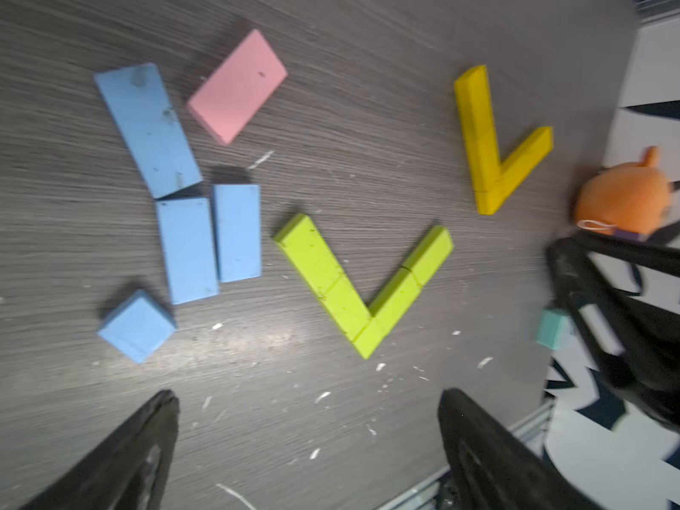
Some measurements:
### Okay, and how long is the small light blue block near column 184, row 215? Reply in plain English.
The actual length of the small light blue block near column 184, row 215 is close to 6.1 cm.

